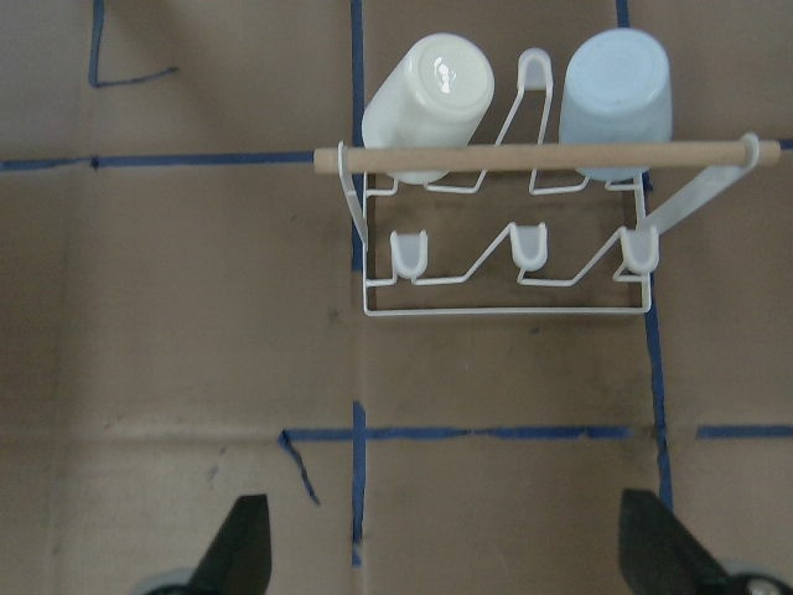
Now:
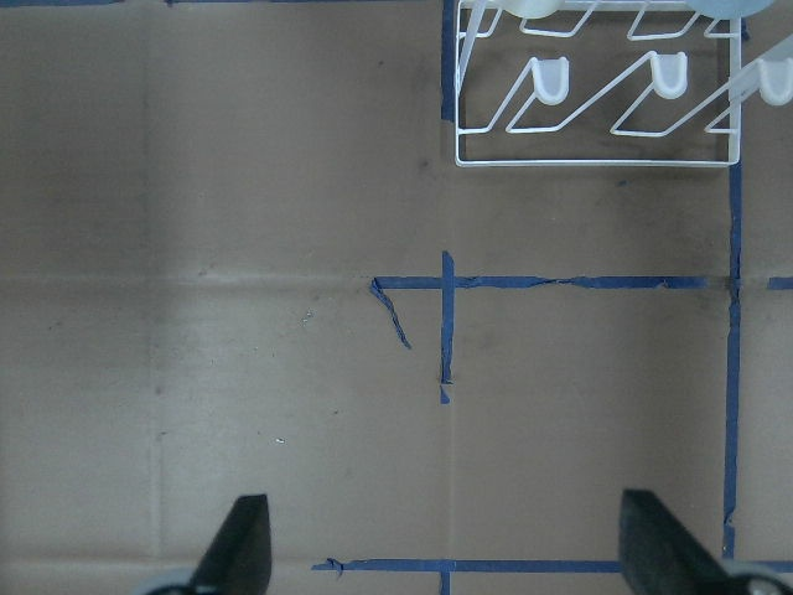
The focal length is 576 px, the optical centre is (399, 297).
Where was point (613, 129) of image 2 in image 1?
[519, 279]
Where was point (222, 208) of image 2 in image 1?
[133, 360]
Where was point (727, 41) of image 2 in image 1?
[632, 192]
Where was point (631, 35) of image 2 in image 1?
[532, 189]
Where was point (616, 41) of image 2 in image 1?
[519, 195]
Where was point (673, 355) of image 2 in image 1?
[599, 512]
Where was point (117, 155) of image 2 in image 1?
[34, 308]
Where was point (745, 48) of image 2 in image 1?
[648, 199]
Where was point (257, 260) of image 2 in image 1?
[164, 413]
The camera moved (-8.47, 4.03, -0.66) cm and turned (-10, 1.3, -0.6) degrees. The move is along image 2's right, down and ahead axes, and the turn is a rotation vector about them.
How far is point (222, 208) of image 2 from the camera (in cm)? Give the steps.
Same point in image 1: (133, 360)
Lens distortion: small
Without the rotation = (133, 360) rotated by (10, -1.3, 0.6) degrees = (118, 256)
Shift in x = 118 - 222 = -104 px
Pixels from centre = 118 - 399 = -281 px
Depth = (focal length * move right - pixels from centre * move ahead) / shift = (576 * (-8.47) - (-281) * (-0.66)) / (-104) = (-4878.72 - 185.46) / (-104) = -5064.18 / (-104) = 48.7 cm
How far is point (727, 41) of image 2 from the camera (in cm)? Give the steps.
Same point in image 1: (632, 192)
Lens distortion: small
Without the rotation = (632, 192) rotated by (10, -1.3, 0.6) degrees = (629, 88)
Shift in x = 629 - 727 = -98 px
Pixels from centre = 629 - 399 = 230 px
Depth = (focal length * move right - pixels from centre * move ahead) / shift = (576 * (-8.47) - 230 * (-0.66)) / (-98) = (-4878.72 - (-151.8)) / (-98) = -4726.92 / (-98) = 48.2 cm
